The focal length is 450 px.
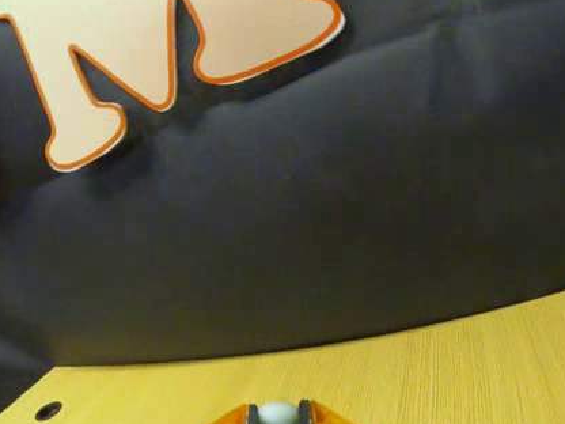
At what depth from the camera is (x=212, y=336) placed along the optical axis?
0.517m

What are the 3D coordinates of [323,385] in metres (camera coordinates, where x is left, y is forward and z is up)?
(-0.042, 0.402, -0.194)

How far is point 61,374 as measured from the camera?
2.125 ft

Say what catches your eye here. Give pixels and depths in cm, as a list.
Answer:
- table [564, 402]: 24.1 cm

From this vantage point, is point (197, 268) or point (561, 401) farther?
point (197, 268)

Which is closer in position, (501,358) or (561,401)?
(561,401)

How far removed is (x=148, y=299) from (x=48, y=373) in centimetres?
36.9

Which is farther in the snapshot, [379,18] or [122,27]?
[122,27]

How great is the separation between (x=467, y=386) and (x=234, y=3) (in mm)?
445

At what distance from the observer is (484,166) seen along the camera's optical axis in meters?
0.357

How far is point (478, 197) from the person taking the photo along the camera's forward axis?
0.368 metres

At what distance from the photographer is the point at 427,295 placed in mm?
418

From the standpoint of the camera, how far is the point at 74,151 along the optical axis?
0.467 meters

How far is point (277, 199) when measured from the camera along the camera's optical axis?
1.395 ft

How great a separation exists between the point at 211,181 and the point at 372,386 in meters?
0.276

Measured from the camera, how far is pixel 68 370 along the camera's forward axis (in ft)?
2.156

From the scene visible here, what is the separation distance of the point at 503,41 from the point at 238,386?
1.563 ft

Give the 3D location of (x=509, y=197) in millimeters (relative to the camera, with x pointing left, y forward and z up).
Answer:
(-206, 359, 16)
